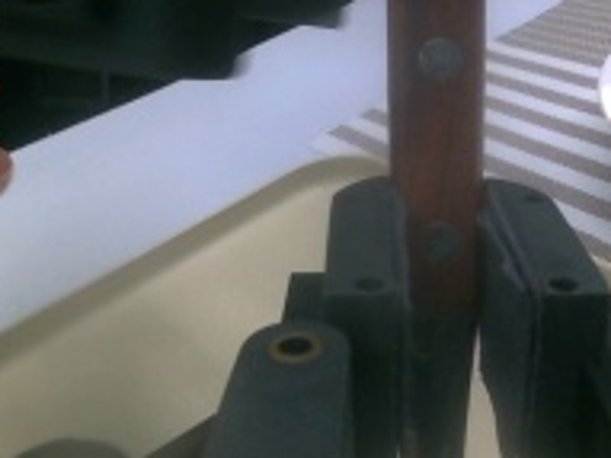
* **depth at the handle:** 8.2 centimeters.
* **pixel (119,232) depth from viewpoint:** 35.3 centimeters.
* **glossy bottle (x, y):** Not in the image.
